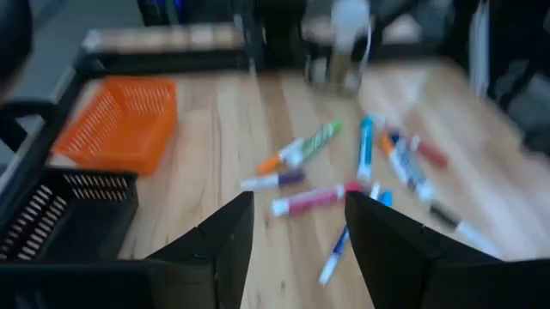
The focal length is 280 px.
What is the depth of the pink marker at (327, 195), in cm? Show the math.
Physical span ≈ 12.5 cm
Opposite edges: (271, 210), (363, 187)
Apparent span = √((363 - 271)² + (210 - 187)²) = 95 px
Distance from the camera = focal length × physical span / apparent span = 280 × 12.5 / 95 = 36.8 cm
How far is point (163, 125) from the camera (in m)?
0.39
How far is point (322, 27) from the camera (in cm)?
66.7
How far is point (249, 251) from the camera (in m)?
0.09
